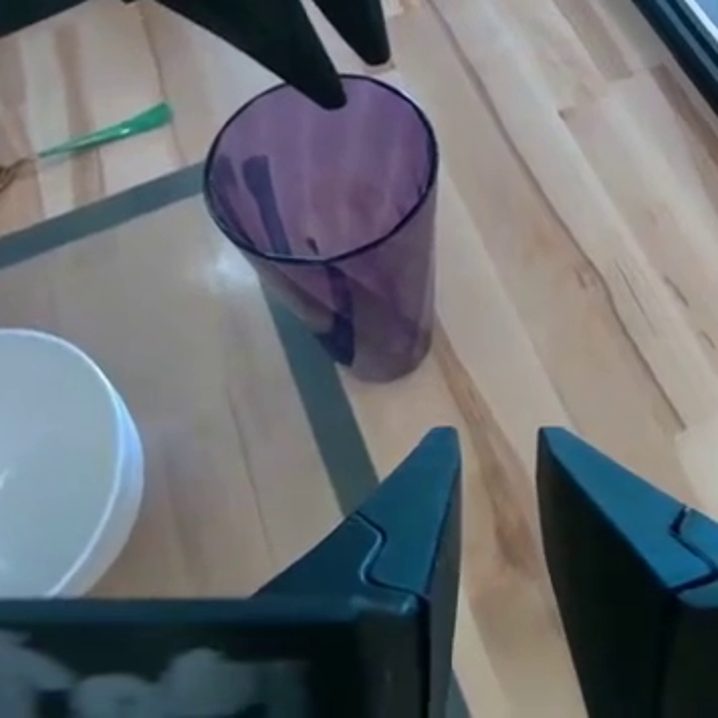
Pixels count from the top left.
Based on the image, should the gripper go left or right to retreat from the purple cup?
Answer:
right
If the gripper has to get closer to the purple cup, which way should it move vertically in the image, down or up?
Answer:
up
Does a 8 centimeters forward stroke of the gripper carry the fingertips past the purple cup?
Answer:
nope
